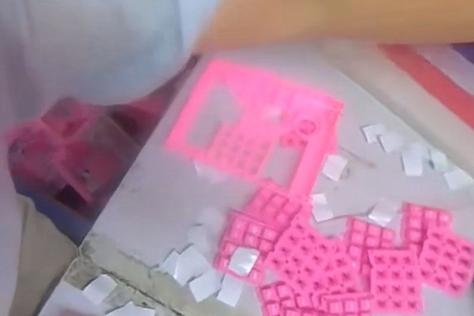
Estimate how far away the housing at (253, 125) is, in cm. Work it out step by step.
Endpoints: (186, 99), (331, 152)
Actual size: about 17.3 cm
Size in the image = sqrt((331 - 186)^2 + (152 - 99)^2) = 154 px
Focal length: about 400 px
Depth = focal length * actual size / size in the image = 400 * 17.3 / 154 = 44.9 cm
